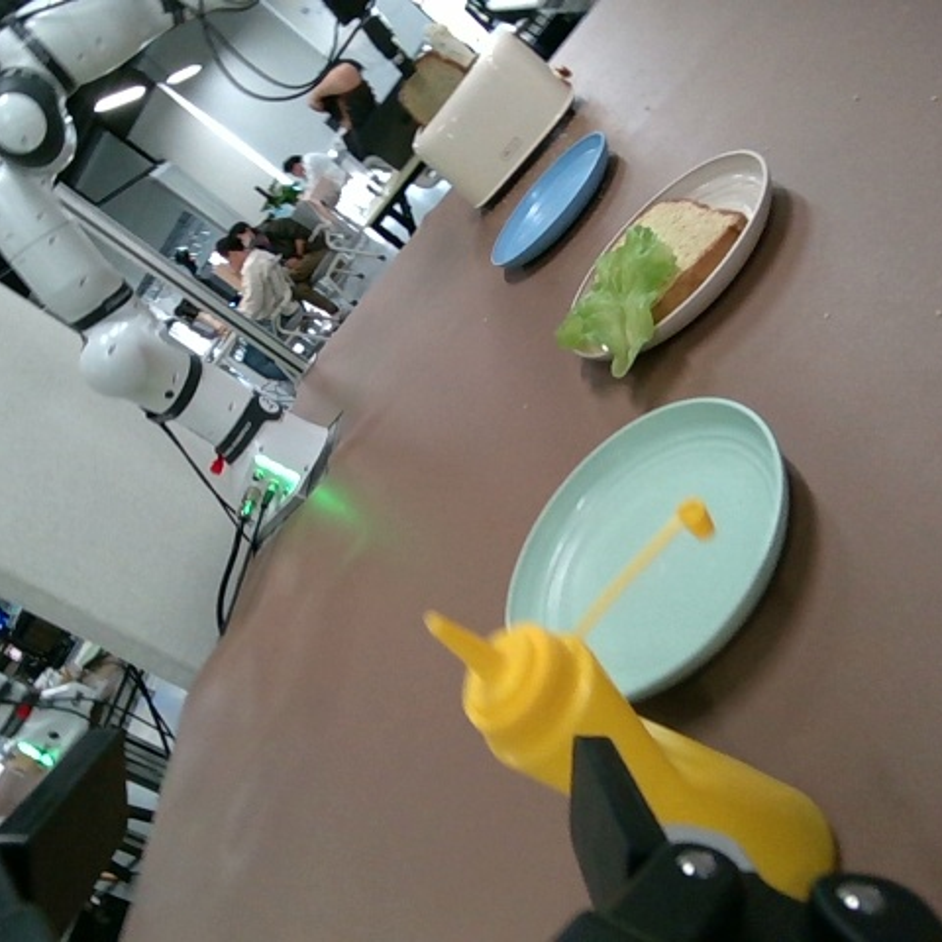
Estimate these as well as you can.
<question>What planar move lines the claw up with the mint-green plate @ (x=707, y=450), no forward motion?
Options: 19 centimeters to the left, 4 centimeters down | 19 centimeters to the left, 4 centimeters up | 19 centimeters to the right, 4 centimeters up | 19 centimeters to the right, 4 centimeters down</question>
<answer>19 centimeters to the right, 4 centimeters up</answer>
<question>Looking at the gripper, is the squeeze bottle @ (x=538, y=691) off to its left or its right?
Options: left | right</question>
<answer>right</answer>
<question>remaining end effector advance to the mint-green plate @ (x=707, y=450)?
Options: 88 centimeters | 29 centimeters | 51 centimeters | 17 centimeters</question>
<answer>29 centimeters</answer>
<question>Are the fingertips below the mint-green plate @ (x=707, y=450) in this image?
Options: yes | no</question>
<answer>yes</answer>
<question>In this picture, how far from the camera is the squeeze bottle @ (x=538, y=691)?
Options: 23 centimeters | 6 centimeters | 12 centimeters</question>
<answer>23 centimeters</answer>
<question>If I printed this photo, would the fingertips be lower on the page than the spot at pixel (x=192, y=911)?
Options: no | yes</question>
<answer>no</answer>
